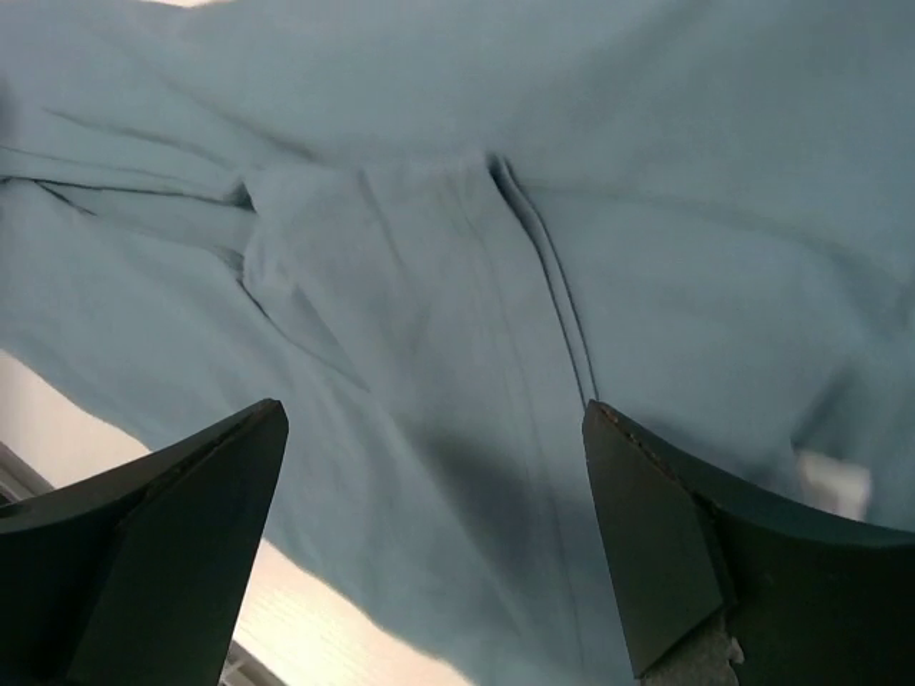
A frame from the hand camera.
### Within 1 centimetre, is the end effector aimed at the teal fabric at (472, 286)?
No.

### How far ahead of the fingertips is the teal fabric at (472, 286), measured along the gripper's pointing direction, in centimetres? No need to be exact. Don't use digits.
Seven centimetres.

